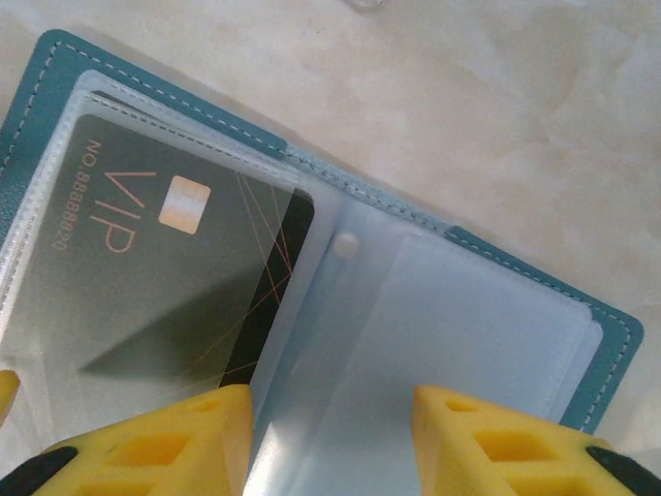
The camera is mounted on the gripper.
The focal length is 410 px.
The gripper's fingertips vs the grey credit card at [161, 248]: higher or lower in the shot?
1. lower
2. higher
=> 1. lower
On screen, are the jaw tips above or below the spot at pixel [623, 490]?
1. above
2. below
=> 1. above
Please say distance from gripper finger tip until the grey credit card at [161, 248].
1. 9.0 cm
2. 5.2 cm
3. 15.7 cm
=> 2. 5.2 cm
